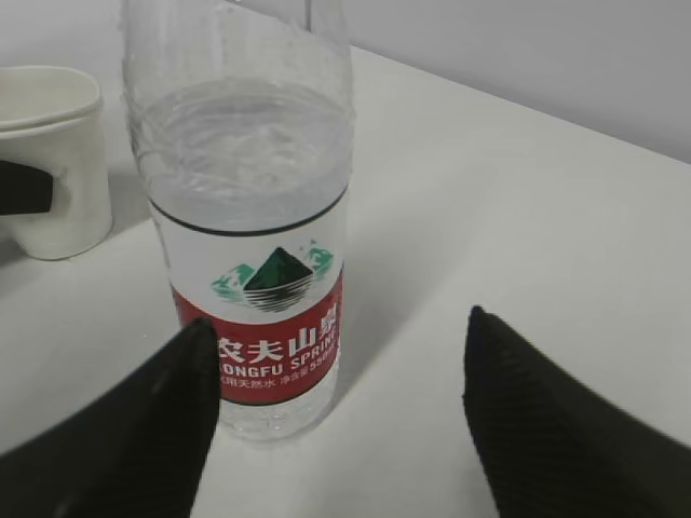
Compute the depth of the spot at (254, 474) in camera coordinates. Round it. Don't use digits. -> Twenty-two centimetres.
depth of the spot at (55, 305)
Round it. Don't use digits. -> Twenty-eight centimetres.
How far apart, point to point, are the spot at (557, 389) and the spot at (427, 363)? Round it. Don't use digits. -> Eighteen centimetres.
